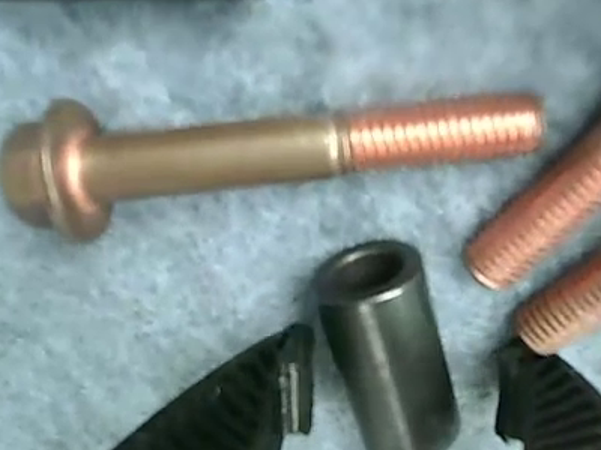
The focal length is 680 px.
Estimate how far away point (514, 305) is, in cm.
11.5
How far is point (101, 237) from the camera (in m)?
0.113
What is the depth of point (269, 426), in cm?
10.3
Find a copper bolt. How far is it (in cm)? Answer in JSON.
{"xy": [266, 149], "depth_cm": 9.5}
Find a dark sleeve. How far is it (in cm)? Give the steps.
Position in the image: (388, 351)
Edges: (337, 366), (441, 340)
Apparent size = sqrt((441 - 337)^2 + (366 - 340)^2) = 107 px
Real size ≈ 1.7 cm
Depth = focal length * real size / apparent size = 680 * 1.7 / 107 = 10.8 cm
